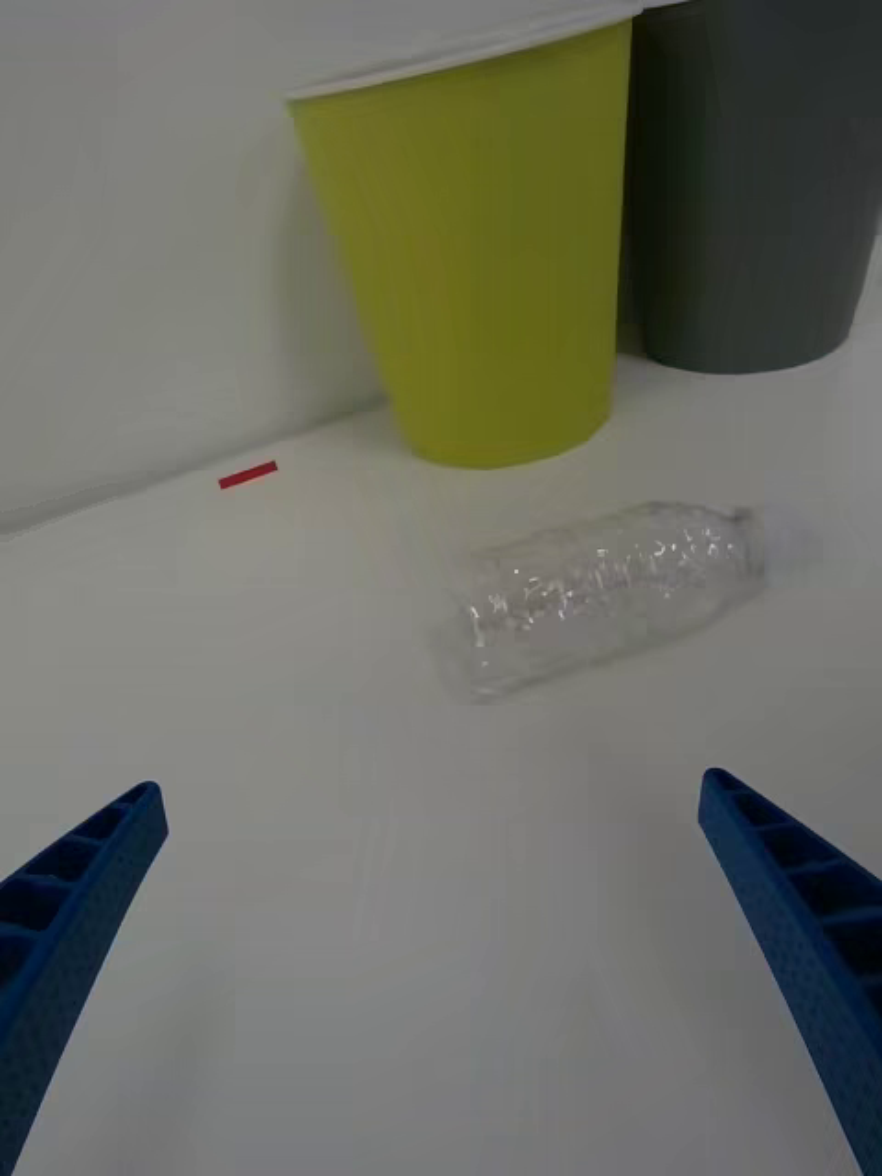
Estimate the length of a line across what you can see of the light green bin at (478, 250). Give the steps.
Physical size ~ 22.6 cm
Opposite edges: (460, 63), (553, 454)
Apparent size = sqrt((553 - 460)**2 + (454 - 63)**2) = 402 px
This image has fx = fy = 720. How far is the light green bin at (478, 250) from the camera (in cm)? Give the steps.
Distance from the camera = focal length * physical size / apparent size = 720 * 22.6 / 402 = 40.5 cm
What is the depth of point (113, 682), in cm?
39.3
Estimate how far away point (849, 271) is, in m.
0.493
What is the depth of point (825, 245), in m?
0.471
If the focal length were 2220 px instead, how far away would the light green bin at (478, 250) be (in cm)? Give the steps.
Distance from the camera = focal length * physical size / apparent size = 2220 * 22.6 / 402 = 124.8 cm
